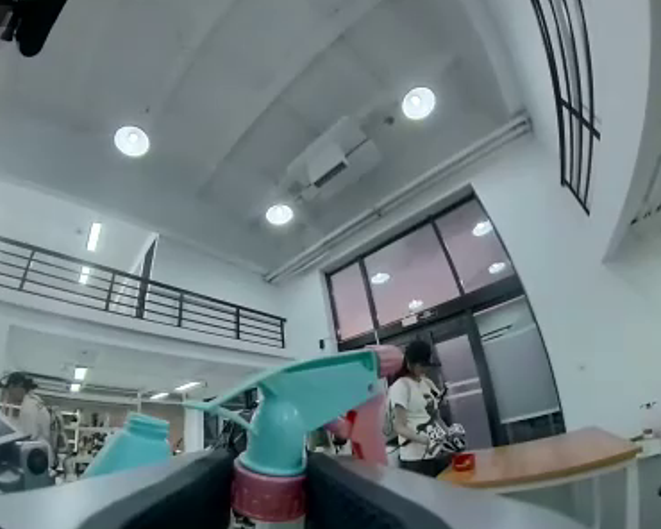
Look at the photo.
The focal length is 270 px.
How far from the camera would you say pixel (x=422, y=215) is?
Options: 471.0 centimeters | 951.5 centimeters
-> 471.0 centimeters
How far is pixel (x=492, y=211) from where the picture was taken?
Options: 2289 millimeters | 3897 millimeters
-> 3897 millimeters
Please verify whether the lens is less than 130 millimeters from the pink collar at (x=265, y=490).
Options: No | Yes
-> Yes
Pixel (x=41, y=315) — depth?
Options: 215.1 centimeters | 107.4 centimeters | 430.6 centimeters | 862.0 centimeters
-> 215.1 centimeters
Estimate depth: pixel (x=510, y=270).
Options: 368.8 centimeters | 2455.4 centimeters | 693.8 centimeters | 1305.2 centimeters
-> 368.8 centimeters
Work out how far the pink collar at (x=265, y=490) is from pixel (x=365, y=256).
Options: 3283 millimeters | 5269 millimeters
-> 5269 millimeters
